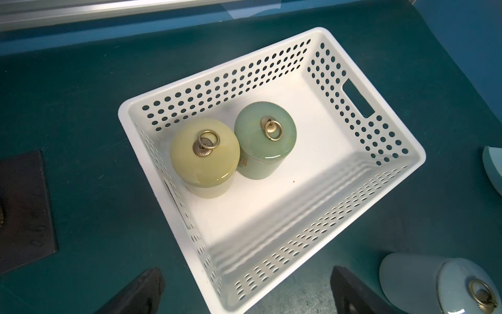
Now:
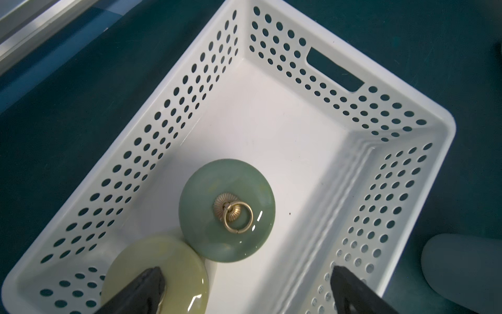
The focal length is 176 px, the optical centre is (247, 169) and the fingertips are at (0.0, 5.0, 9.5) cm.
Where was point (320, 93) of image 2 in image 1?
[343, 113]
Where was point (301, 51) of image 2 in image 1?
[341, 79]
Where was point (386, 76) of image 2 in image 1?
[390, 111]
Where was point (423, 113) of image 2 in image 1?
[407, 144]
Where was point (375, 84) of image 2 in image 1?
[381, 114]
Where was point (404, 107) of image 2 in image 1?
[396, 136]
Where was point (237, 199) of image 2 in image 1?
[276, 121]
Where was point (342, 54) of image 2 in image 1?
[366, 88]
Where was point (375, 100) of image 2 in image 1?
[379, 126]
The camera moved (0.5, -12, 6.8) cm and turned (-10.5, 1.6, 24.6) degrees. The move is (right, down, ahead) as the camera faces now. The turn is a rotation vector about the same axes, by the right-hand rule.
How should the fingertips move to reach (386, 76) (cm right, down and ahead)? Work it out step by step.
Same point in image 1: (390, 111)
Lens distortion: small
With the camera's turn undone = (390, 111) rotated by (10.5, -1.6, -24.6) degrees = (351, 14)
Shift in y = 14 - 76 = -62 px
Pixels from centre = 14 - 169 = -155 px
Depth = (focal length * move down - pixels from centre * move ahead) / shift = (176 * (-12) - (-155) * 6.8) / (-62) = (-2112 - (-1054)) / (-62) = -1058 / (-62) = 17.1 cm
Right of the camera ≈ 13.6 cm
Down from the camera ≈ -8.5 cm
Offset = (right, down, depth) - fingertips = (13.6, -8.5, 17.1) - (0.0, 5.0, 9.5) = (13.6, -13.5, 7.6) cm
Is that point where the fingertips would close? no
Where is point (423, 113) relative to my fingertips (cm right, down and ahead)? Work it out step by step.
Same point in image 1: (407, 144)
Lens distortion: small
With the camera's turn undone = (407, 144) rotated by (10.5, -1.6, -24.6) degrees = (378, 43)
Shift in y = 43 - 113 = -70 px
Pixels from centre = 43 - 169 = -126 px
Depth = (focal length * move down - pixels from centre * move ahead) / shift = (176 * (-12) - (-126) * 6.8) / (-70) = (-2112 - (-856.8)) / (-70) = -1255.2 / (-70) = 17.9 cm
Right of the camera ≈ 17.9 cm
Down from the camera ≈ -5.3 cm
Offset = (right, down, depth) - fingertips = (17.9, -5.3, 17.9) - (0.0, 5.0, 9.5) = (17.9, -10.3, 8.4) cm
Is that point where the fingertips would close? no
